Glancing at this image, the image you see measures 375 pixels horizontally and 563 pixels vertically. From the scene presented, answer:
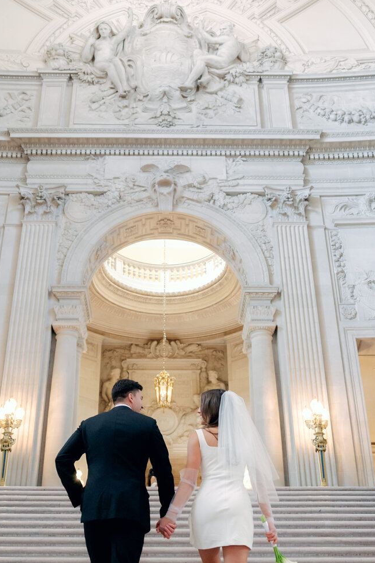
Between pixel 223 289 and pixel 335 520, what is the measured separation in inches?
509

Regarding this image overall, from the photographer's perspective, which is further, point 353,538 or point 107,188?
point 107,188

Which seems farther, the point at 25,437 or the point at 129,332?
the point at 129,332

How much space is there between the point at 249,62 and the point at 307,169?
3269 mm

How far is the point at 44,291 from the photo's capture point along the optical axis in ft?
45.8

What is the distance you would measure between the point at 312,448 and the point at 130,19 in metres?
11.0

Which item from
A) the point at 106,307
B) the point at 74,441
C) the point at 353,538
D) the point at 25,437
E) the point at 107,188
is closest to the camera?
the point at 74,441

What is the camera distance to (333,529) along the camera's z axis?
7326mm

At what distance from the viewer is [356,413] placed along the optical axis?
13251 mm

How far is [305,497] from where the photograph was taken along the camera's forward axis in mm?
8886

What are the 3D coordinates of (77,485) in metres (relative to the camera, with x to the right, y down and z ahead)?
(-0.64, 1.17, 4.19)

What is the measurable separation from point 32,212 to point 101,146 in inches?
84.2

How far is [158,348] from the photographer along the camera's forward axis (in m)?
21.2

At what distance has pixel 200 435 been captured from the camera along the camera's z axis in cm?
428

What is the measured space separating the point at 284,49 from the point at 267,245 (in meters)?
5.62

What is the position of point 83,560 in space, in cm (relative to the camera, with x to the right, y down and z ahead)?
(-88, 233, 616)

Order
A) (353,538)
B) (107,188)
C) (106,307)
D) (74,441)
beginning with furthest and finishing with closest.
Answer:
(106,307), (107,188), (353,538), (74,441)

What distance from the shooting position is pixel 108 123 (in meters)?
15.7

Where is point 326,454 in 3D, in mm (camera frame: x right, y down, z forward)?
(2423, 2985, 12707)

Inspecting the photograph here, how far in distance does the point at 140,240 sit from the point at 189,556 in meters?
10.3

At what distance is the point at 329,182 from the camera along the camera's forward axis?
15456 mm

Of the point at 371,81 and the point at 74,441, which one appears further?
the point at 371,81

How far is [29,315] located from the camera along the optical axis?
45.0 ft
